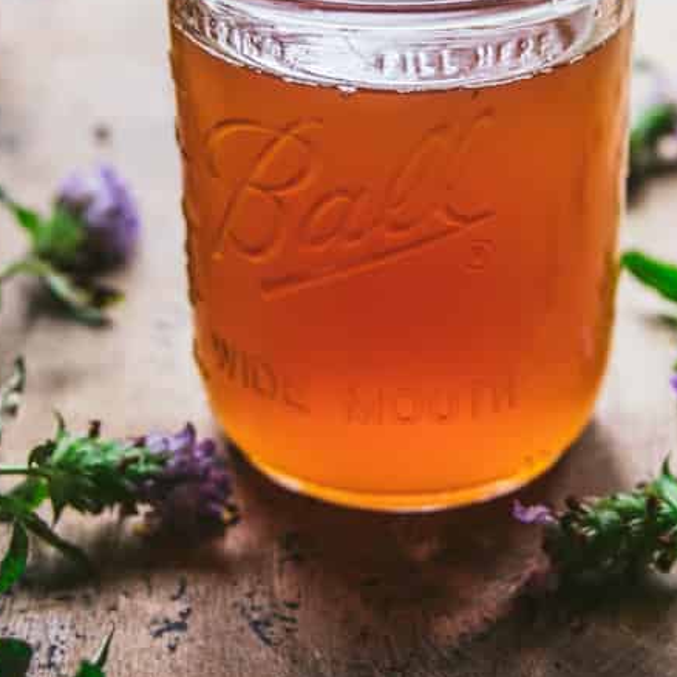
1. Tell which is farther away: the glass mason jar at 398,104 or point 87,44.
point 87,44
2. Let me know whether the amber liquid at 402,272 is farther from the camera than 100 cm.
no
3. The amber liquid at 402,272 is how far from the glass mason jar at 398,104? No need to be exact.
roughly 3 cm
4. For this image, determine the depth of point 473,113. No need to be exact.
roughly 48 cm
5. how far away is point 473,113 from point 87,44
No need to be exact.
roughly 23 cm
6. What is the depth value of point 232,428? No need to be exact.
roughly 53 cm
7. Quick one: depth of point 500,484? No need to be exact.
roughly 52 cm
